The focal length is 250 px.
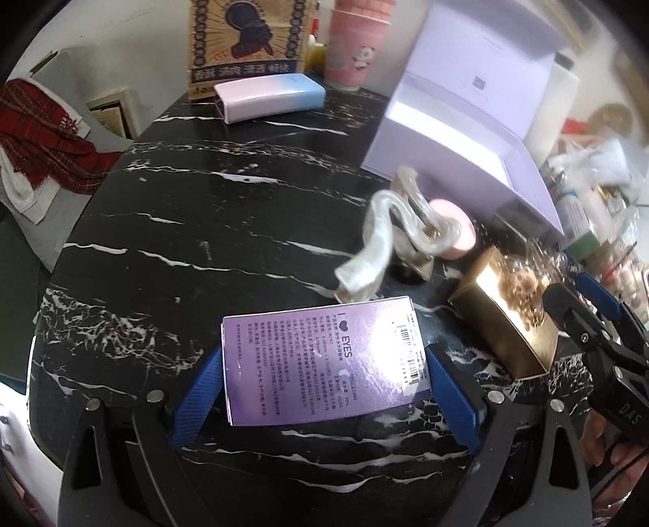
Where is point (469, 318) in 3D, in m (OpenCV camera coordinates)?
(0.107, 0.033, 0.159)

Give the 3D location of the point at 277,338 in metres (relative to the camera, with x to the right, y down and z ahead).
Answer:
(-0.020, 0.028, 0.104)

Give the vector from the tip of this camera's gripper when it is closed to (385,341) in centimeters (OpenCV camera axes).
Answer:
(2.8, -0.5, -2.5)

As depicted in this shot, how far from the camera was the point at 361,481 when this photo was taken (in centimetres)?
10.6

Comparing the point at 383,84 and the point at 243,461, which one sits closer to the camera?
the point at 243,461

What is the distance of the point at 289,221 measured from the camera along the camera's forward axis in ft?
0.57

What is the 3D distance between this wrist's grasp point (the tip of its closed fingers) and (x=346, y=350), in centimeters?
2.9

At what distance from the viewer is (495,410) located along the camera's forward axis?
0.194 ft

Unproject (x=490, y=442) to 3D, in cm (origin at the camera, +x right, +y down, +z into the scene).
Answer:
(4.8, 4.8, 4.7)

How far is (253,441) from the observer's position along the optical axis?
0.357ft

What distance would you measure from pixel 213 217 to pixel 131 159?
5.65 inches

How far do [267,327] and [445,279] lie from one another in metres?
0.14

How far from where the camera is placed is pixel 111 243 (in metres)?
0.14

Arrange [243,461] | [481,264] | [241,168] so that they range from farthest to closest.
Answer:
1. [241,168]
2. [481,264]
3. [243,461]

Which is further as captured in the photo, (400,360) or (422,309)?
(422,309)

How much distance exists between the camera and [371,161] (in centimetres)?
20.6

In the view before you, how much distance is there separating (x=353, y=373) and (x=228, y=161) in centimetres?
19.6

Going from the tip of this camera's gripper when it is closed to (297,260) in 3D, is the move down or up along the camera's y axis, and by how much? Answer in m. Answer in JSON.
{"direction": "up", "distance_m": 0.043}

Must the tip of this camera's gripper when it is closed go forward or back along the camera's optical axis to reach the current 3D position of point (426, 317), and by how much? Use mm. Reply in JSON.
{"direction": "forward", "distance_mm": 30}

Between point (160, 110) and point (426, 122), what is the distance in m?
0.78

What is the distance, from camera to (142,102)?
19.39 inches

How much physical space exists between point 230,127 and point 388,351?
256 millimetres

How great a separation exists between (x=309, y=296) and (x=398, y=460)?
119mm

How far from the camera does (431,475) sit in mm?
111

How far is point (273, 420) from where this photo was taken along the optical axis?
90 mm

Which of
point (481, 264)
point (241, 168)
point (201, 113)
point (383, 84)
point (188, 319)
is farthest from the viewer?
point (383, 84)

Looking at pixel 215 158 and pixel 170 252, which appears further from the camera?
pixel 215 158
